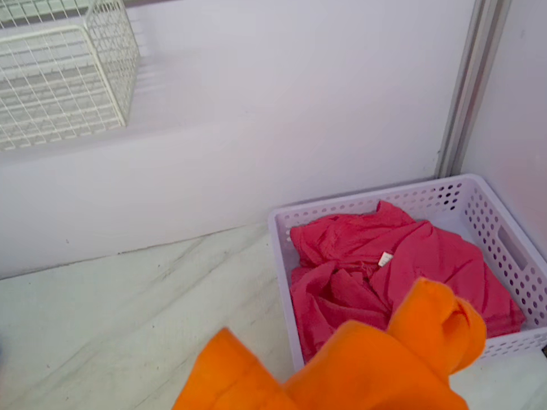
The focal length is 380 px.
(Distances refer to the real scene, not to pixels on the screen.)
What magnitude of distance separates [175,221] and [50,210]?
0.183m

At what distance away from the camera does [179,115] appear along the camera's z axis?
532 millimetres

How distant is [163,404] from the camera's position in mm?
482

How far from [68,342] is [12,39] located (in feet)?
1.245

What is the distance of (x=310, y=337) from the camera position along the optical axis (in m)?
0.455

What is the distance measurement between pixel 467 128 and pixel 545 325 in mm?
297

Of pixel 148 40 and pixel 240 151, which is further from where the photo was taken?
pixel 240 151

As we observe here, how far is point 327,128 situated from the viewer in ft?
1.928

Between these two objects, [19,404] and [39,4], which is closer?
[39,4]

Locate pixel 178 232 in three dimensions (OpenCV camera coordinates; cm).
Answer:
(-16.4, 4.7, 66.3)

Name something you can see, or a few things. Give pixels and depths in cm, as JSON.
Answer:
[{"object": "lilac basket", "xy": [530, 268], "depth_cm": 48.4}, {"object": "hot pink t-shirt", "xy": [384, 268], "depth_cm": 54.1}]

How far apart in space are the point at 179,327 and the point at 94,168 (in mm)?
247

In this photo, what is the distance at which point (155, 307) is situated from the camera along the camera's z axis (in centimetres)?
58.6

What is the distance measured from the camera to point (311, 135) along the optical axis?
59.0cm

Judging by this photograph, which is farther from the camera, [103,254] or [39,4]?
[103,254]

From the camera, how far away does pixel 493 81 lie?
542 mm

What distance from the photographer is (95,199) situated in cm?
59.2

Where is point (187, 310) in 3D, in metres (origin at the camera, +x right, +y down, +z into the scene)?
(-0.132, 0.152, 0.576)
